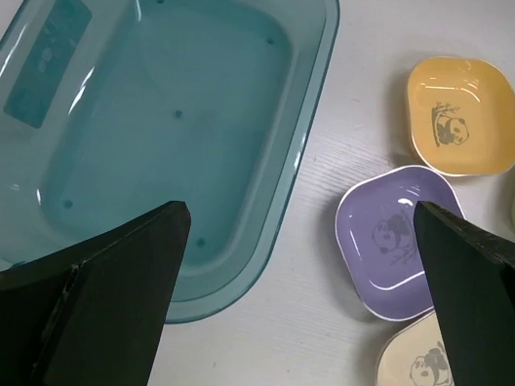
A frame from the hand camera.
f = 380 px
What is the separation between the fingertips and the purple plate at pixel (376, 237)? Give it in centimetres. roughly 28.3 cm
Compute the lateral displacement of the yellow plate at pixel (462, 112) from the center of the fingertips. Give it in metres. right 0.192 m
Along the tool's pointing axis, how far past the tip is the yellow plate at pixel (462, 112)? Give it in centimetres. roughly 27.1 cm
